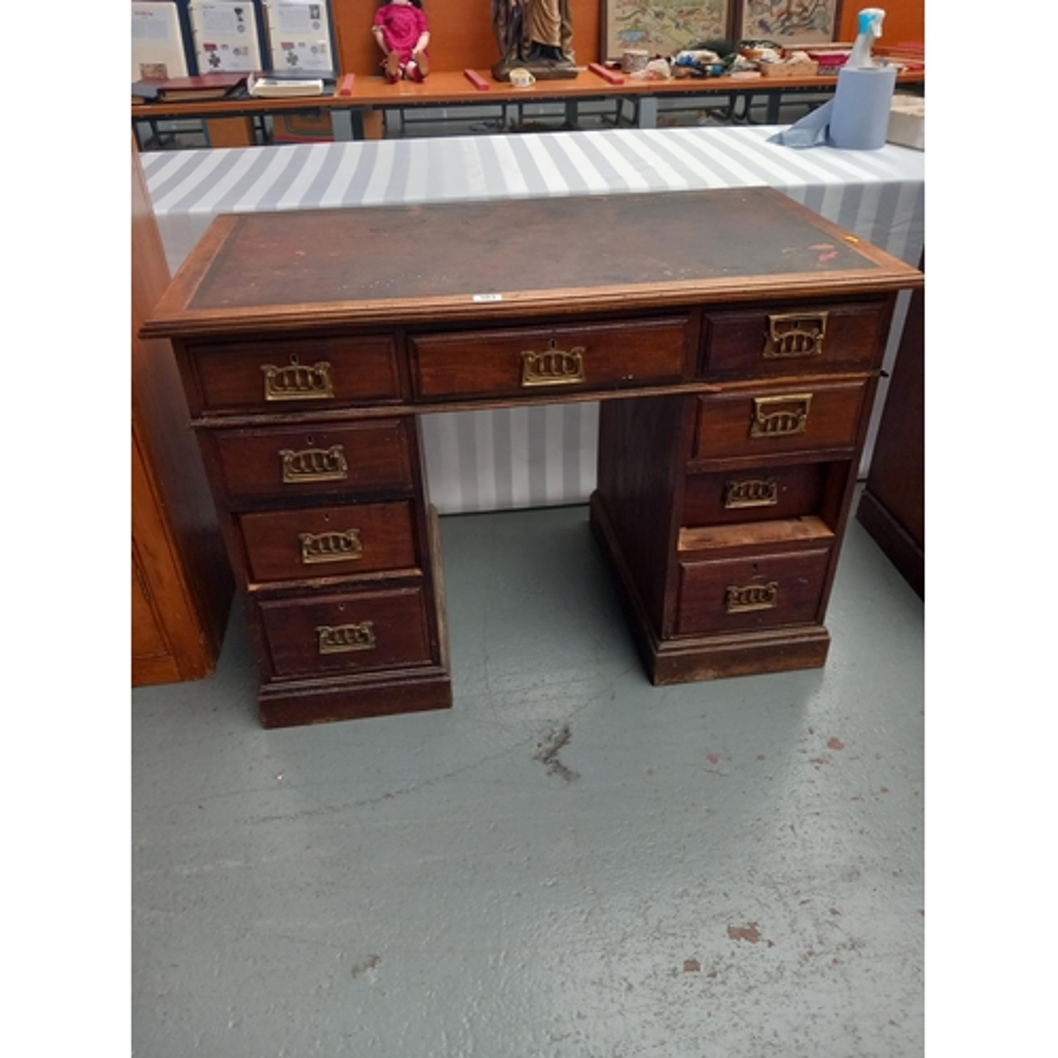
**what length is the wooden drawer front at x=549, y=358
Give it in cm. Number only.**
43

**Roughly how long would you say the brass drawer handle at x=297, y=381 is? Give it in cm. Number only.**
10

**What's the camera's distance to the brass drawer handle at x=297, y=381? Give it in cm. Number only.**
171

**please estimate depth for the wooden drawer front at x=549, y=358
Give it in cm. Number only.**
174

